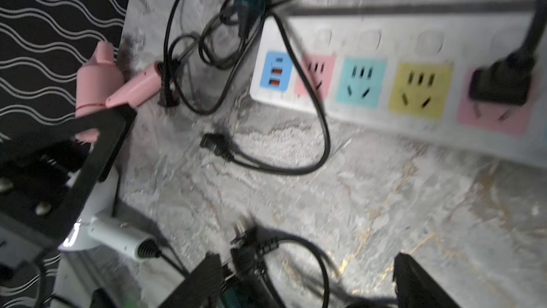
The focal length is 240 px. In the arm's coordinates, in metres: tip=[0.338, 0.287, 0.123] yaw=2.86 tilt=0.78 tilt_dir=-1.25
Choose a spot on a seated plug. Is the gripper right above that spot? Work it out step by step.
Seated plug: at (501, 85)
Spot straight below the gripper: (383, 222)
Offset right in the picture ≈ 0.076 m
Offset up in the picture ≈ 0.082 m
Picture right, in the arm's axes = (cos(yaw), sin(yaw)) = (cos(2.86), sin(2.86)) = (-0.961, 0.278)
Picture up, in the arm's axes = (-sin(yaw), cos(yaw)) = (-0.278, -0.961)
Move = offset right · picture right + offset up · picture up = 0.076 · (-0.961, 0.278) + 0.082 · (-0.278, -0.961) = (-0.096, -0.058) m
New position = tip + move = (0.338, 0.287) + (-0.096, -0.058) = (0.242, 0.229) m
Length of the move = √((-0.096)² + (-0.058)²) = 0.112 m
Lined up (within 0.02 m)? 0.112 ≥ 0.02, so no
